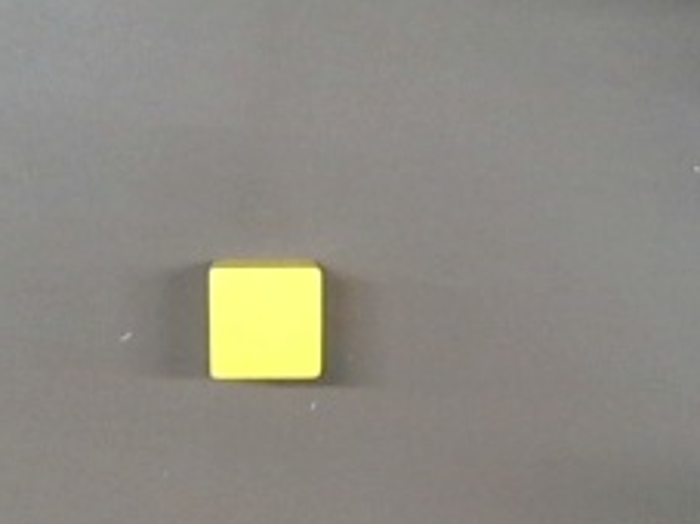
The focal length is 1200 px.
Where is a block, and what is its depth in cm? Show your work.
Position in the image: (266, 306)
Edge pixels: (265, 263), (265, 380)
Span in pixels = 380 - 263 = 117 px
Real span ~ 5.2 cm
Distance = focal length * real span / span in pixels = 1200 * 5.2 / 117 = 53.3 cm
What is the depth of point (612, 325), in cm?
57.5
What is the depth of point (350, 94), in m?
0.56
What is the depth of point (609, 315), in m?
0.57
